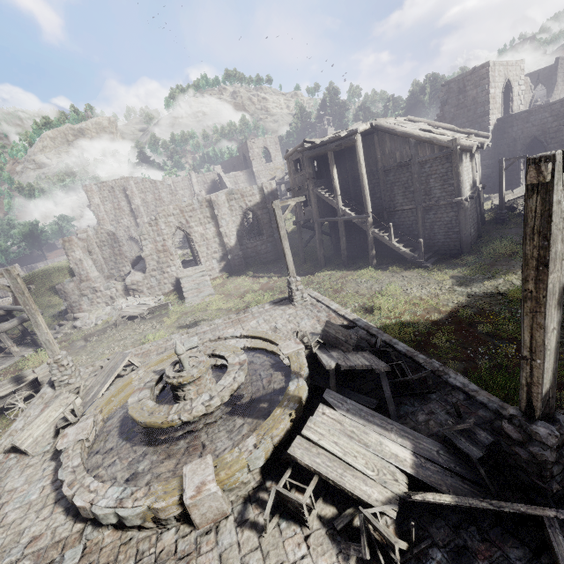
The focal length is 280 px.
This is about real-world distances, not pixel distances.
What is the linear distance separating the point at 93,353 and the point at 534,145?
1586 inches

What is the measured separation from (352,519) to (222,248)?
24745 millimetres

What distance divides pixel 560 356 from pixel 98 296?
2944cm

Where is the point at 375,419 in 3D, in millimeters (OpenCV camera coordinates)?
(1760, 2587, 5289)

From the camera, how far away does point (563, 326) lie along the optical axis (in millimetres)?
10297

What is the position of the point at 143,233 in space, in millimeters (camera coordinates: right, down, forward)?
(-12143, -4202, 24672)

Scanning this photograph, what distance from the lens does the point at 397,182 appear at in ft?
64.4

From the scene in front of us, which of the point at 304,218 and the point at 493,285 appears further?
the point at 304,218

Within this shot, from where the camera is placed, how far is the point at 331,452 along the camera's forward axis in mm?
4871

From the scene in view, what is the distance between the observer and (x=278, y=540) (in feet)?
14.6

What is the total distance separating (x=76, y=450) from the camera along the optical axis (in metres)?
6.36

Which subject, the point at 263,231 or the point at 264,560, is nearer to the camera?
the point at 264,560

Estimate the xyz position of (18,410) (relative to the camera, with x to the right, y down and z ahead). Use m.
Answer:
(-12.03, 5.86, 12.90)

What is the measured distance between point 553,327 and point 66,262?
42.4 metres

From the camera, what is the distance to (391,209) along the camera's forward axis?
2020 centimetres

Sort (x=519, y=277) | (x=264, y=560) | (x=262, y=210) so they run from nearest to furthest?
(x=264, y=560) < (x=519, y=277) < (x=262, y=210)

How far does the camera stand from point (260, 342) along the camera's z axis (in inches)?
378

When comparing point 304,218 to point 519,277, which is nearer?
point 519,277

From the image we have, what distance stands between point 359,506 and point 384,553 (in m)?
0.62

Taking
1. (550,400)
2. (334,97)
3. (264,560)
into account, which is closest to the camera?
(550,400)

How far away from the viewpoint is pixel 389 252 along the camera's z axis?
21641 millimetres

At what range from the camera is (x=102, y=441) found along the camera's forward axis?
6781 millimetres

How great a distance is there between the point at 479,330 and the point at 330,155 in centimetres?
1489
